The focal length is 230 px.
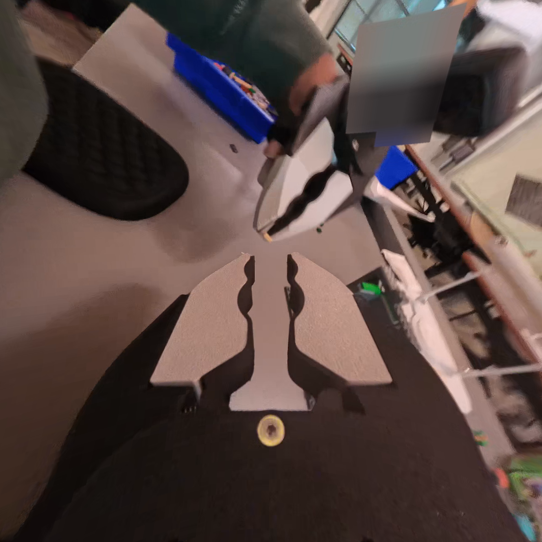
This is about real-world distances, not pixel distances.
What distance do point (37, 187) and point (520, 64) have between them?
31.5 cm

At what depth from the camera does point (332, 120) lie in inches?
6.63

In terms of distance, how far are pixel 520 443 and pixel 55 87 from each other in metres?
3.242

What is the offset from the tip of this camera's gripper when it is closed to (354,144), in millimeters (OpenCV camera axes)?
(67, -92, 38)

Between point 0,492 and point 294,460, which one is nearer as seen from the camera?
point 294,460

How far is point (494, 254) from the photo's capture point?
33.2 centimetres

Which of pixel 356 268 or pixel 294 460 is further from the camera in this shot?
pixel 356 268

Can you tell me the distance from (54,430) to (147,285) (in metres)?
0.098

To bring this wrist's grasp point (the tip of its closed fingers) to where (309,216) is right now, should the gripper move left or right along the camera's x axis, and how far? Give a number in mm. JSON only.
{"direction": "right", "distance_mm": 31}

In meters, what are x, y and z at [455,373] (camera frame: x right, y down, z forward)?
(0.320, 0.178, 0.394)

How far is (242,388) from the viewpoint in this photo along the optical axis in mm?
188

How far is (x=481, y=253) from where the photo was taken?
1.605 metres

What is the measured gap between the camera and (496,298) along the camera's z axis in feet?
4.125

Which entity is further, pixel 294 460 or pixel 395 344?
pixel 395 344

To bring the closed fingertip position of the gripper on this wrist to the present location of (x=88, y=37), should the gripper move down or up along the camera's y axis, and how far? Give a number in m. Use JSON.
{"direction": "up", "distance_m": 1.252}

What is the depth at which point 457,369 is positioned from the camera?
0.443m

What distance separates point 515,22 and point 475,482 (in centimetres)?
601.6

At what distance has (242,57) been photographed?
226 millimetres

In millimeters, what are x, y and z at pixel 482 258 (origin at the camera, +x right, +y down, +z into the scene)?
(1528, -91, 1640)

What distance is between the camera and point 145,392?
6.0 cm

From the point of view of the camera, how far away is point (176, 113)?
0.324 meters

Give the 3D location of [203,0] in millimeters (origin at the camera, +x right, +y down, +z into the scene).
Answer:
(-57, -231, 194)

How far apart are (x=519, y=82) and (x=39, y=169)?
311 millimetres

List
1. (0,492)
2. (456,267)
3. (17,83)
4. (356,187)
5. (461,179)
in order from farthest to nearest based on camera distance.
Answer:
(456,267), (461,179), (356,187), (17,83), (0,492)

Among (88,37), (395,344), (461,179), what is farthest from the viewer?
(88,37)

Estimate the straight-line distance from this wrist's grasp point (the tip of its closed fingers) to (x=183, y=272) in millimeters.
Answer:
104

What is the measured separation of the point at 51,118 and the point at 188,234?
0.139m
